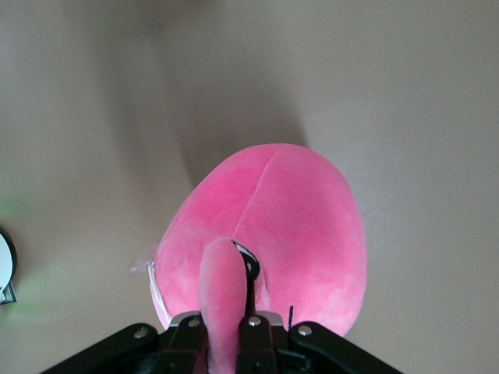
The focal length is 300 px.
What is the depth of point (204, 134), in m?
0.453
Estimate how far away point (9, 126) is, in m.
0.518
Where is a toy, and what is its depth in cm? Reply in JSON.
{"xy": [222, 289], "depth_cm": 13.0}
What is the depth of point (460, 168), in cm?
39.2
